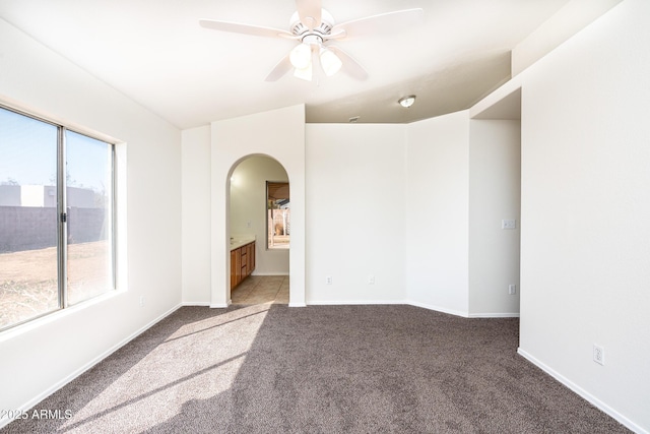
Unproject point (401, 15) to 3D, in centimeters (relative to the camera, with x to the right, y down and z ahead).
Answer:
(45, -117, 152)

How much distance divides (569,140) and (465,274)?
1.92 m

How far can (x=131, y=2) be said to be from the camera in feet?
5.34

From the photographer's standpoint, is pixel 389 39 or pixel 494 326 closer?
pixel 389 39

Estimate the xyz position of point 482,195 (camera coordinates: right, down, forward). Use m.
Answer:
(1.99, -0.27, 3.31)

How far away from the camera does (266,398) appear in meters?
1.85

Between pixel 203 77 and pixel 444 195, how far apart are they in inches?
124

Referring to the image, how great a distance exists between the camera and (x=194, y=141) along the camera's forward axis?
3857 millimetres

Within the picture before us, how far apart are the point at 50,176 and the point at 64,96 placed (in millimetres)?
634

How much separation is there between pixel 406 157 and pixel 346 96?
124 centimetres

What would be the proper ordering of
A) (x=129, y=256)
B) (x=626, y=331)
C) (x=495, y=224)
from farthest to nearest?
(x=495, y=224) > (x=129, y=256) > (x=626, y=331)

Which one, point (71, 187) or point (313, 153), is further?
point (313, 153)

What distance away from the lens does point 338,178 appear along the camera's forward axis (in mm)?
3898

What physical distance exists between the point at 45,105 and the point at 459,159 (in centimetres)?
404

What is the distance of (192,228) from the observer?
387 cm

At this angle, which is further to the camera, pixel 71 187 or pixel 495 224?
pixel 495 224

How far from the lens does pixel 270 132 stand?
12.2ft

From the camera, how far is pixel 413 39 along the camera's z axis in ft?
8.36

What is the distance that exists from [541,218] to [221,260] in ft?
12.2

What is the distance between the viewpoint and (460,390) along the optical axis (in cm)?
194

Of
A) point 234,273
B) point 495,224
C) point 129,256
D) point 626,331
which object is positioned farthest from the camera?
point 234,273

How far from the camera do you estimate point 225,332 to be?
2.94 m

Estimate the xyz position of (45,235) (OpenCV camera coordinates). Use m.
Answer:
(-2.14, 0.14, 2.01)
